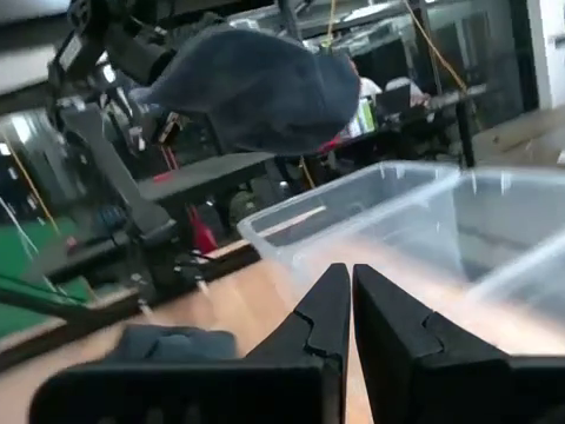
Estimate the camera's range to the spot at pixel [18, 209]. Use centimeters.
361.7 centimeters
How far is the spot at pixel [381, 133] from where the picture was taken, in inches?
111.2 inches
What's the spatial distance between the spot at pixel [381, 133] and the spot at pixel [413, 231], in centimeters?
256.2 centimeters
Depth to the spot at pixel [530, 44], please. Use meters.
4.480 meters
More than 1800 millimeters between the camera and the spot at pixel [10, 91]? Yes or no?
Yes
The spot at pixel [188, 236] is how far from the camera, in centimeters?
121.2 centimeters
